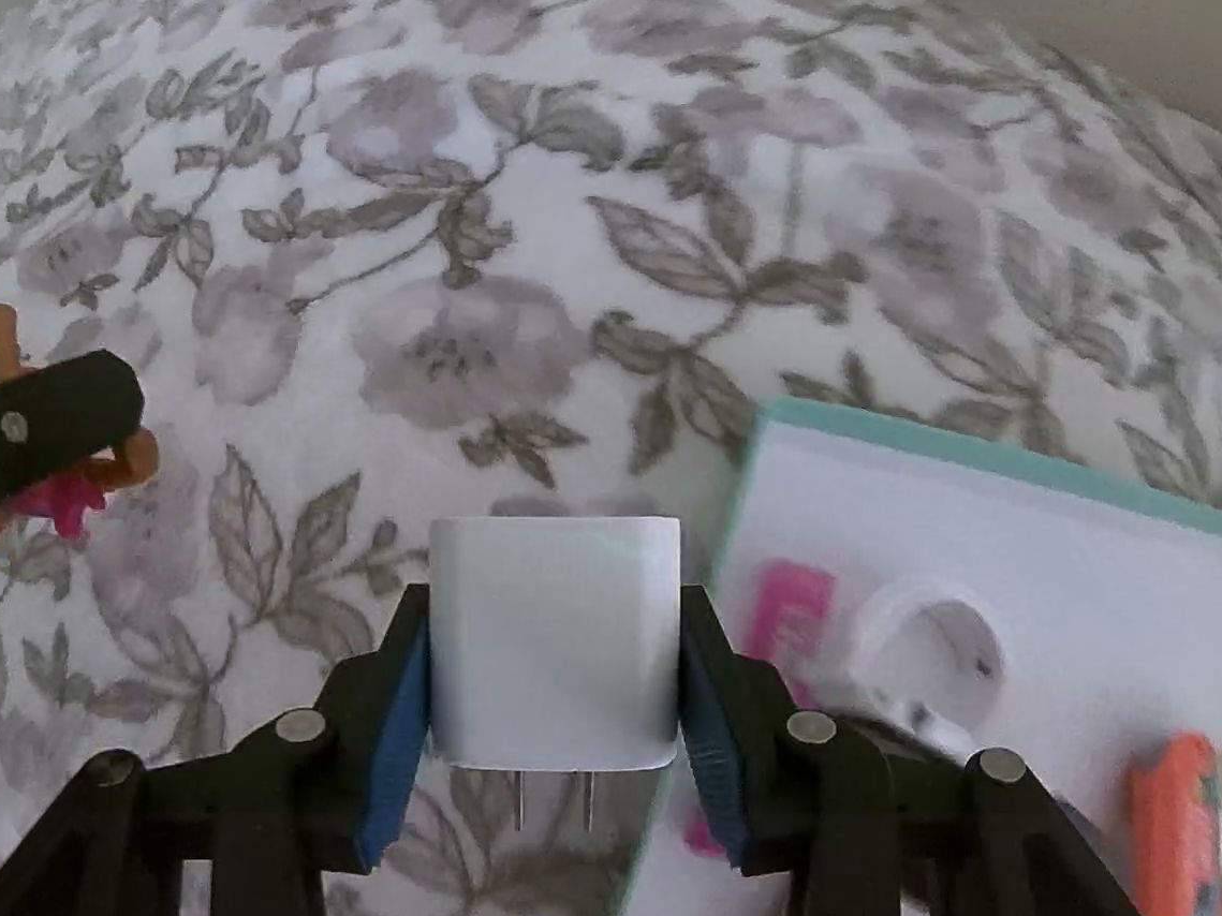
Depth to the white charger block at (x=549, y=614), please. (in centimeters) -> 10.1 centimeters
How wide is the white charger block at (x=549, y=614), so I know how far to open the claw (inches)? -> 1.6 inches
